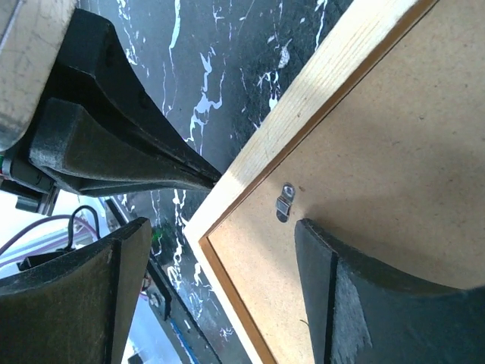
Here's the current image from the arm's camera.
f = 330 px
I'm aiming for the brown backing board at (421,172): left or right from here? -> right
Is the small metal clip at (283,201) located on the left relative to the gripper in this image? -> no
